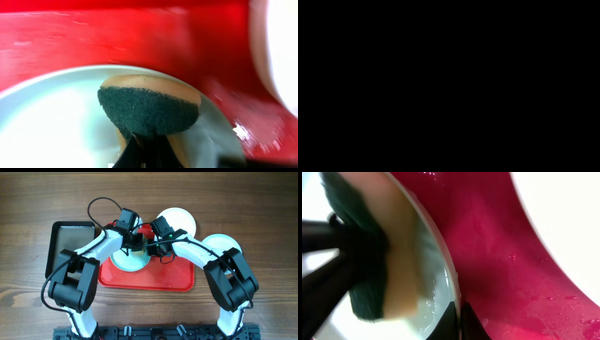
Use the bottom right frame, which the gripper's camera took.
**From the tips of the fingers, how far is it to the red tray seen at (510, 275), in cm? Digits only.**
3.6

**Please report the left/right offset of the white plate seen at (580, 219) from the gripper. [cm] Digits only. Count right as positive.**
5.0

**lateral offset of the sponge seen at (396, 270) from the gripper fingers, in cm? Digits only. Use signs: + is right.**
-3.9

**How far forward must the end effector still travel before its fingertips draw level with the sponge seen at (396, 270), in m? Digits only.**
0.013

